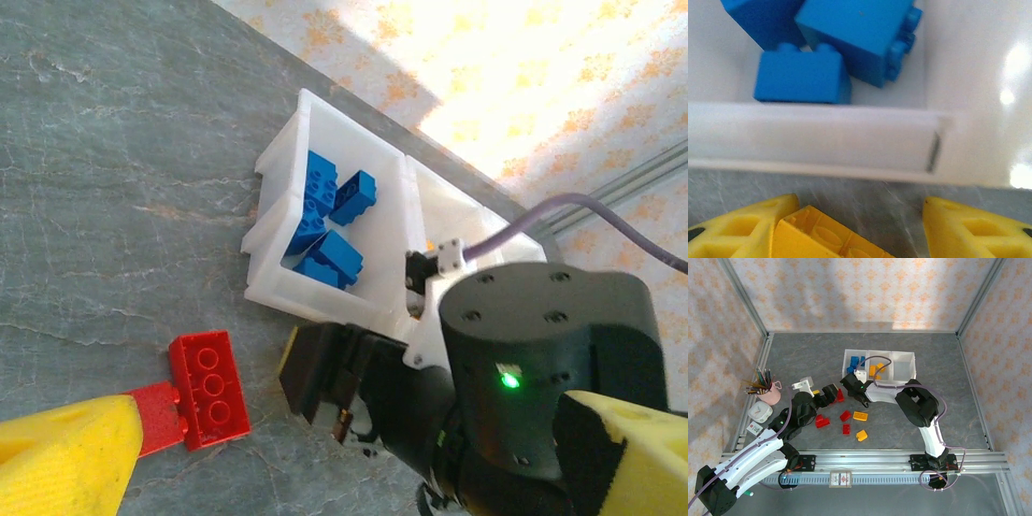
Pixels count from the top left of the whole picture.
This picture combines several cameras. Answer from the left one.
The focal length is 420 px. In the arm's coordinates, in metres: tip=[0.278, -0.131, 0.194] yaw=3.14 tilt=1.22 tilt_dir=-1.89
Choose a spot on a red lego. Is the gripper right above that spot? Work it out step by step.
Red lego: at (211, 389)
Where the gripper would land: (109, 505)
Offset right in the image ≈ 0.033 m
Offset up in the image ≈ 0.062 m
Image right, in the arm's axes = (cos(yaw), sin(yaw)) = (cos(3.14), sin(3.14)) = (-1.000, 0.002)
Image up, in the arm's axes = (-sin(yaw), cos(yaw)) = (-0.002, -1.000)
Move = offset right × image right + offset up × image up = 0.033 × (-1.000, 0.002) + 0.062 × (-0.002, -1.000) = (-0.033, -0.062) m
New position = tip + move = (0.278, -0.131) + (-0.033, -0.062) = (0.245, -0.193) m
Length of the move = √((-0.033)² + (-0.062)²) = 0.070 m
Lined up (within 0.02 m)? 0.070 ≥ 0.02, so no
